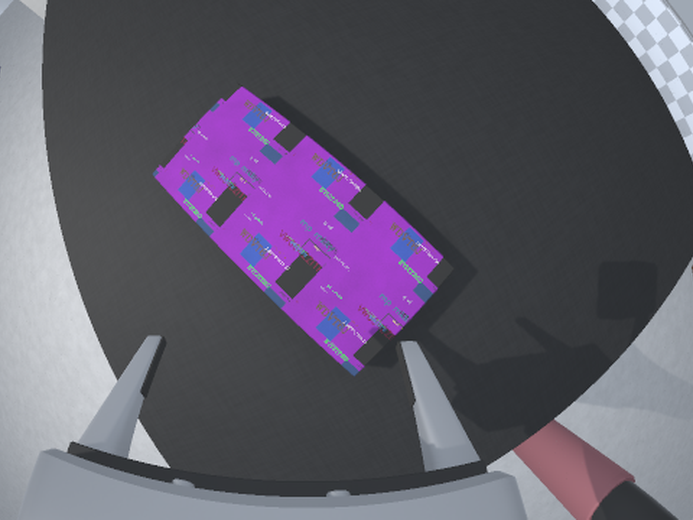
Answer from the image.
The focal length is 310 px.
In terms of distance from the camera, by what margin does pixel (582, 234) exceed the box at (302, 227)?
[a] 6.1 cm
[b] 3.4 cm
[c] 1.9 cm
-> [b] 3.4 cm
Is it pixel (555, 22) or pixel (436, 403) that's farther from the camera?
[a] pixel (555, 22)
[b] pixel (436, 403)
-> [a] pixel (555, 22)
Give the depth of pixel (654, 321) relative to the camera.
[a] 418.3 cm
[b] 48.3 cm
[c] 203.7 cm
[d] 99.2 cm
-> [d] 99.2 cm
